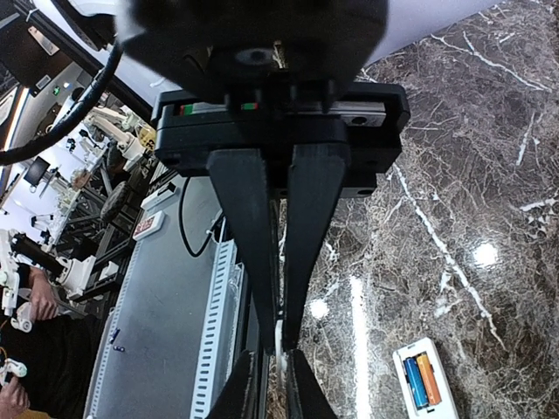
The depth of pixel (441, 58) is 39.9cm.
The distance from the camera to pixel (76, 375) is 66.2cm.
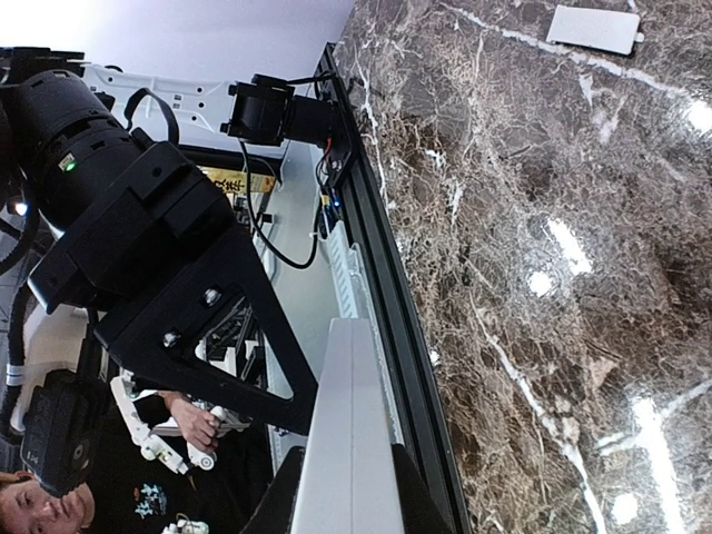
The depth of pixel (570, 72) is 16.8cm.
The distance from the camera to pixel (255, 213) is 101.0cm.
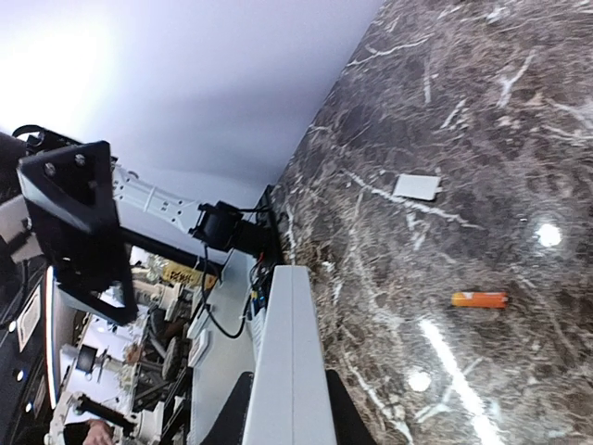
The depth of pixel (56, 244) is 18.1cm.
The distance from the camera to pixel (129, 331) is 327.2cm.
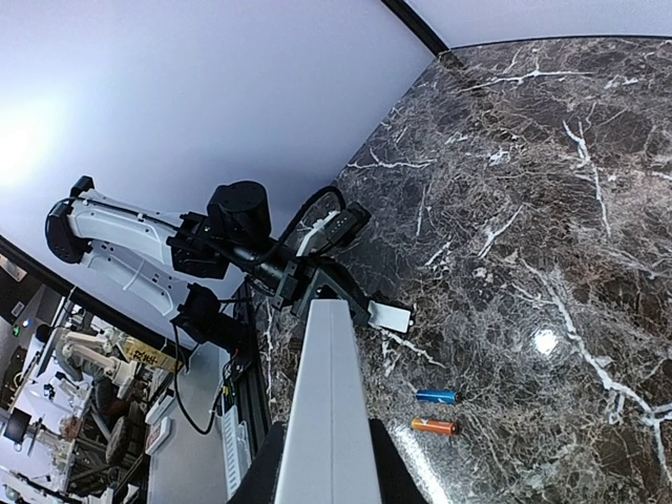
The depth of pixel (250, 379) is 57.6cm.
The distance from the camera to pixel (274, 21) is 64.3cm.
